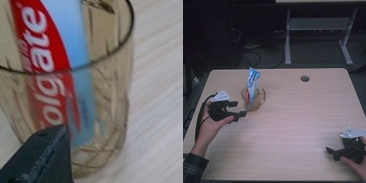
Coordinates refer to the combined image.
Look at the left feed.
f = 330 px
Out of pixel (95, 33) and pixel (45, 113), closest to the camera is pixel (45, 113).
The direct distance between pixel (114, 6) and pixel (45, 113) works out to 70 mm.
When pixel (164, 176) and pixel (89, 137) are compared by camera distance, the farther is pixel (164, 176).
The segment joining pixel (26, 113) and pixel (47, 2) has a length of 52 mm.
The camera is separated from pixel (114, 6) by 182 mm.
